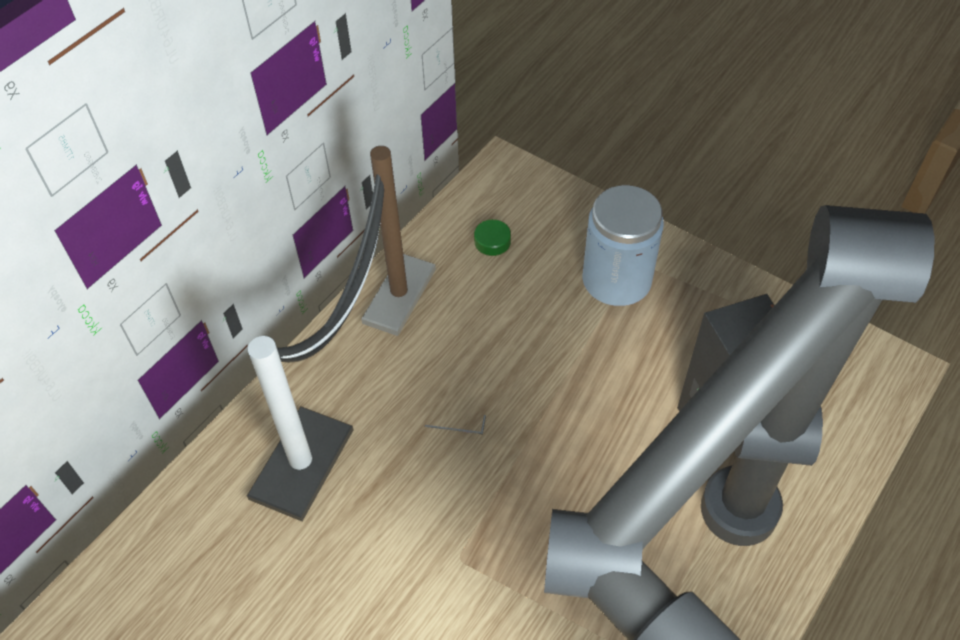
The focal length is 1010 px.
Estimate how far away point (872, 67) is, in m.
2.496
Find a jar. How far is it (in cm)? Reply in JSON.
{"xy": [622, 245], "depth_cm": 119.3}
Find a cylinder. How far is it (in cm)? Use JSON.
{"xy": [492, 237], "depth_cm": 133.6}
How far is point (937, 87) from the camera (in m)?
2.451
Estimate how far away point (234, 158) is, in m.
1.130
